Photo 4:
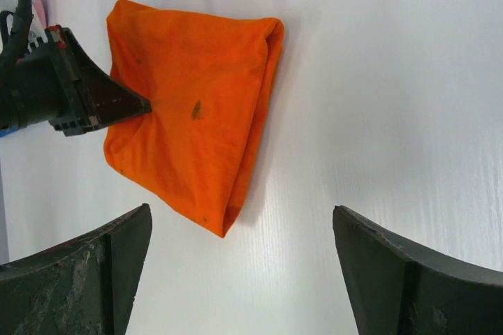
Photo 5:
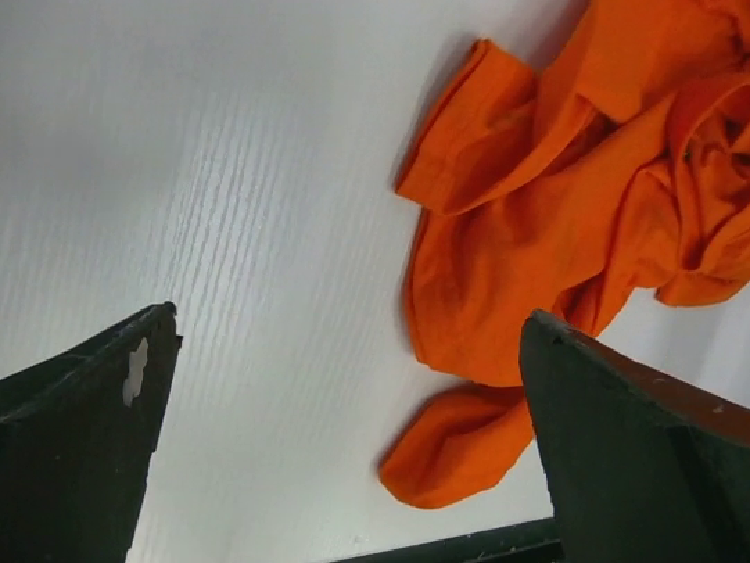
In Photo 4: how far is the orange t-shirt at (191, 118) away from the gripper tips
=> Approx. 19.0 cm.
